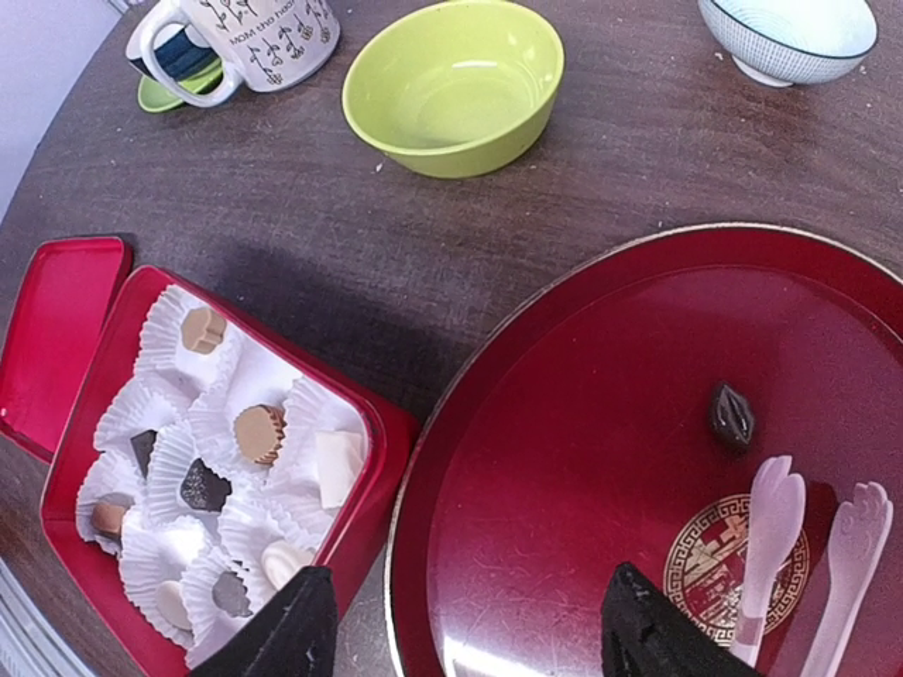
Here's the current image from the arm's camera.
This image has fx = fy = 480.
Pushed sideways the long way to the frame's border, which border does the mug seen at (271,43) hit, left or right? Right.
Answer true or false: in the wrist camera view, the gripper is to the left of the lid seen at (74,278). False.
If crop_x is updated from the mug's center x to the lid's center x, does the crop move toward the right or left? Left.
